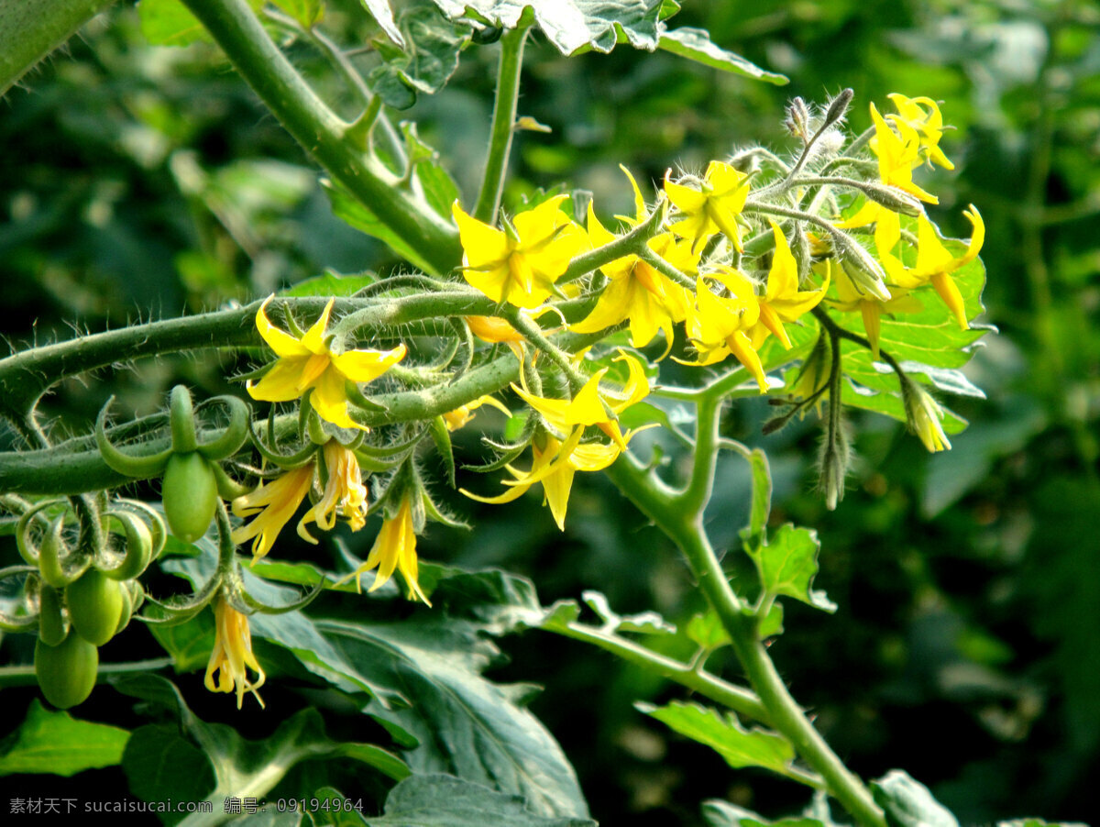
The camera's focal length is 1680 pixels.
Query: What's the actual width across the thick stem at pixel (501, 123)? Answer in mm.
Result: 4 millimeters.
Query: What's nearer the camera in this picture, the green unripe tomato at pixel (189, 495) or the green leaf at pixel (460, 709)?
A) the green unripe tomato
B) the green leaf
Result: A
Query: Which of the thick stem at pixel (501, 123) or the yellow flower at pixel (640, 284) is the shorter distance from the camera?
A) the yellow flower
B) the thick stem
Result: A
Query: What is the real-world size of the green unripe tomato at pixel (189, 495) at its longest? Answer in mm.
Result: 10 millimeters.
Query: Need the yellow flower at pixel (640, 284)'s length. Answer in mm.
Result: 22 millimeters.
